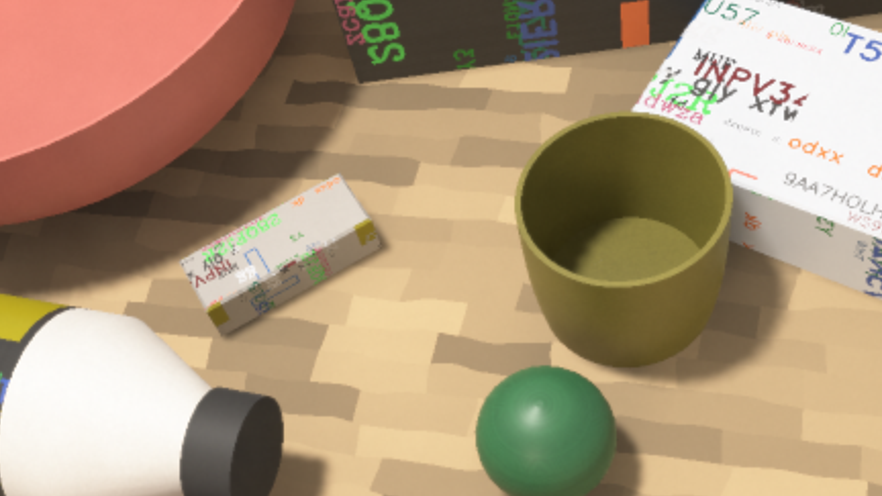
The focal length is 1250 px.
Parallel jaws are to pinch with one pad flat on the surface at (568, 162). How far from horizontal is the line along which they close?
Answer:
1 degree
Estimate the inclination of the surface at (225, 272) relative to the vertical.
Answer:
90 degrees
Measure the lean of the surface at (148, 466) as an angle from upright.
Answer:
36 degrees
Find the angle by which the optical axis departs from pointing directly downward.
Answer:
35 degrees
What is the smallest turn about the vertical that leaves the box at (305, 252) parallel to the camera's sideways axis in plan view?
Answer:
29 degrees
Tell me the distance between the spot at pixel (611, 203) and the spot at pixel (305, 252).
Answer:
85 millimetres
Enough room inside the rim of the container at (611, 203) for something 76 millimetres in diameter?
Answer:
no
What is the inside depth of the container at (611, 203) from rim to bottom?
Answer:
40 millimetres
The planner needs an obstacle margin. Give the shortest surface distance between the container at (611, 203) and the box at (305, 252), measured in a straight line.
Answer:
46 millimetres
